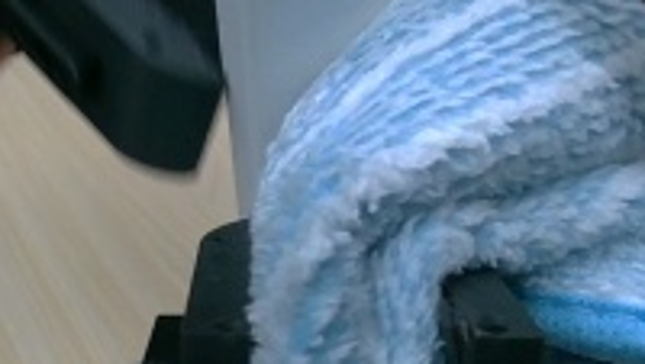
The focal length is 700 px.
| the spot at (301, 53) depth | 3.6in |
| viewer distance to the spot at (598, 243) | 3.5in |
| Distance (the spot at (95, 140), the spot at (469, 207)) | 15.4in |
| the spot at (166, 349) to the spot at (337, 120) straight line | 1.4in |
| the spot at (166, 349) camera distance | 3.3in |
